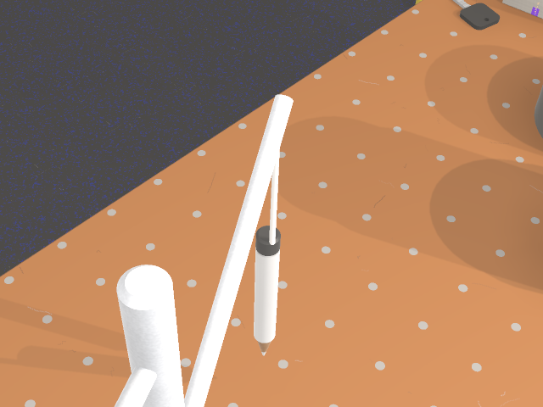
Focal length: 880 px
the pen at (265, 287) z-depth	38.0 cm
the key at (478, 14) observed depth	65.7 cm
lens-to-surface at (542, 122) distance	57.3 cm
